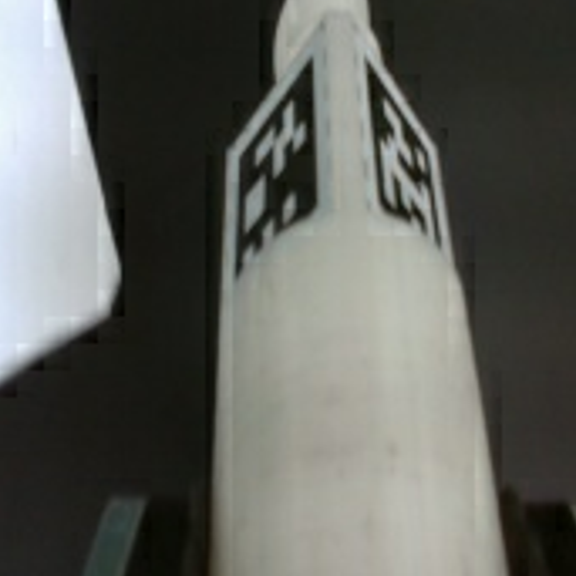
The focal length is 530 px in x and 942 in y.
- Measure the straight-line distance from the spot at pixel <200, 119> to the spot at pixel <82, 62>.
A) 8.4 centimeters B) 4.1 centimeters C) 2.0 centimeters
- B) 4.1 centimeters
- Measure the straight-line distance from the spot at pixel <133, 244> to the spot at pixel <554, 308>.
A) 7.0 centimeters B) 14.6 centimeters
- B) 14.6 centimeters
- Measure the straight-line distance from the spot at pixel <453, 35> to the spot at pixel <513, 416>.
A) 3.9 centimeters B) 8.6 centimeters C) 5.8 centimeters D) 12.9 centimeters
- B) 8.6 centimeters
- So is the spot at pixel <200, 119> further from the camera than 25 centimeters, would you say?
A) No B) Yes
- A) No
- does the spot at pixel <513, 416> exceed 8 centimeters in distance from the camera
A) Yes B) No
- A) Yes
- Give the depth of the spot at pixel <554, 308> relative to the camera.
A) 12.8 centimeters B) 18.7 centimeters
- B) 18.7 centimeters
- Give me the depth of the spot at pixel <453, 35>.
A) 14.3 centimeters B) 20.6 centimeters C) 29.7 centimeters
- B) 20.6 centimeters
